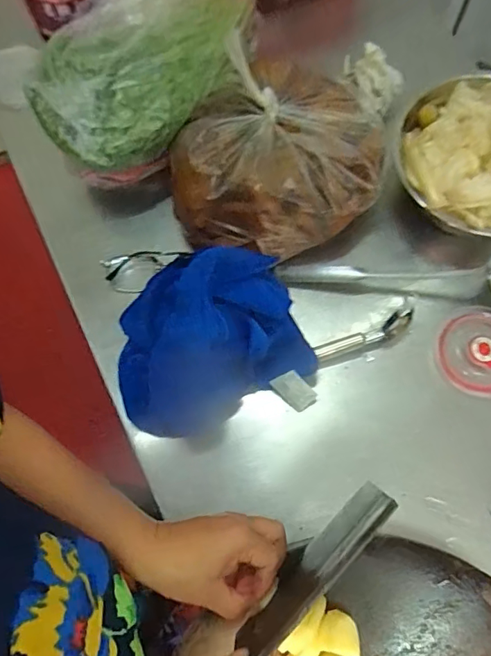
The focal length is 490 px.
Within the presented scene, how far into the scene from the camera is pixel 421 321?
54.2 cm

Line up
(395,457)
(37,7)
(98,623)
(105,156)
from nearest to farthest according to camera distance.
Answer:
(98,623), (395,457), (105,156), (37,7)

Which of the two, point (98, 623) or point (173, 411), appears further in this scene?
point (173, 411)

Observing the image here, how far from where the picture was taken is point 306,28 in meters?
0.768

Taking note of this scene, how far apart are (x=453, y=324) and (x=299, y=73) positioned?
1.063 ft

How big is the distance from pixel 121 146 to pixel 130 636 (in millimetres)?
453

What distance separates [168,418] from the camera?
51.5cm

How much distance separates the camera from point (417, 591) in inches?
16.07

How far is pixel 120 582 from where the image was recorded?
0.307m

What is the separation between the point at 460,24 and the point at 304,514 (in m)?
1.361

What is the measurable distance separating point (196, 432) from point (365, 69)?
0.465m

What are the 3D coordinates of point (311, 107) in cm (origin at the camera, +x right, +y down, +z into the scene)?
(7.7, -23.5, 56.3)

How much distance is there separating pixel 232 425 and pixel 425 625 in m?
0.261

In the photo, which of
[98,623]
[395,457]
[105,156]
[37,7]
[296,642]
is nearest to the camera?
[98,623]

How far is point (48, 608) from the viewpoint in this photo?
23.2cm

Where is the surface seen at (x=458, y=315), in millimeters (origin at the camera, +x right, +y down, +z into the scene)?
(239, -11, 535)

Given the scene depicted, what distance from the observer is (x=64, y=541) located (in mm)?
277

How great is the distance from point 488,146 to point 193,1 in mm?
353

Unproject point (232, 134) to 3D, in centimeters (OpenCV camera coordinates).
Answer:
(-0.9, -19.5, 53.9)

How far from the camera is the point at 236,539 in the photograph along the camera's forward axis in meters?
0.368

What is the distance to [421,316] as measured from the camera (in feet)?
1.787

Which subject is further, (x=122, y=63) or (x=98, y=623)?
(x=122, y=63)
